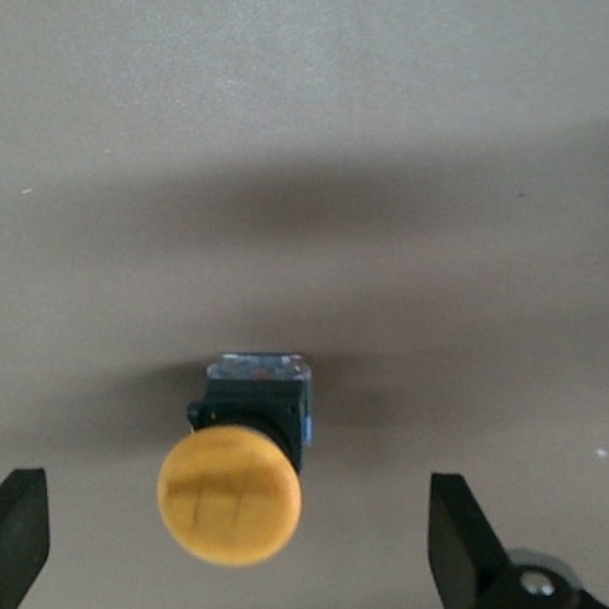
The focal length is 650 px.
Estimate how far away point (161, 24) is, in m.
0.224
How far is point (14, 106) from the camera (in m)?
0.231
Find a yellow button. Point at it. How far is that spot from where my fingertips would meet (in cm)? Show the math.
Where the fingertips would meet: at (245, 490), depth ≈ 16.4 cm
Yellow button: at (229, 494), depth ≈ 17.1 cm
Ahead = object depth - fingertip depth = 17.1 - 16.4 = 0.7 cm
Right of the fingertips ≈ -0.5 cm
Down from the fingertips ≈ 0.4 cm
Total distance = √(ahead² + right² + down²) = √(0.7² + (-0.5)² + 0.4²) = 0.9 cm
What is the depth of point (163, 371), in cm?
25.0
